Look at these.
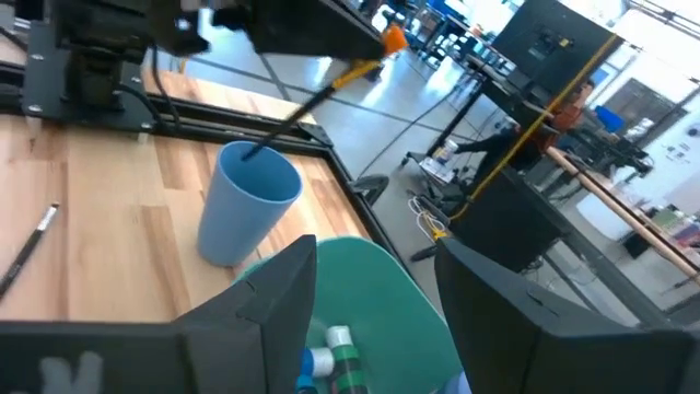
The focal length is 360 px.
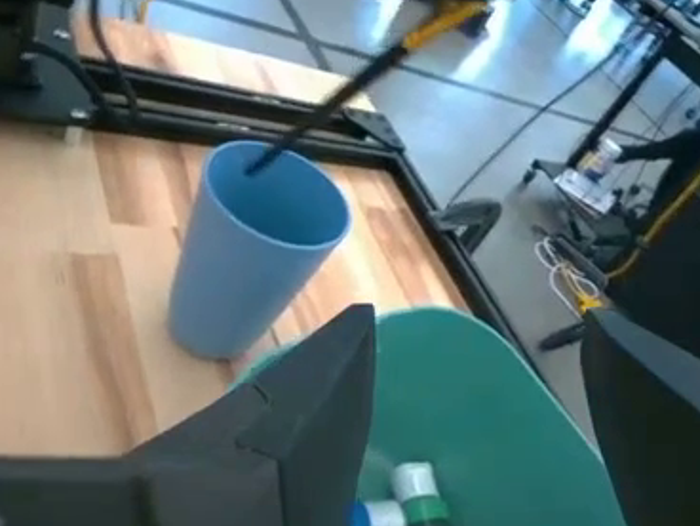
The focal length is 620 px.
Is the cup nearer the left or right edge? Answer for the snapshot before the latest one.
Left
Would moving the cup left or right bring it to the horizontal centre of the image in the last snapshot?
Right
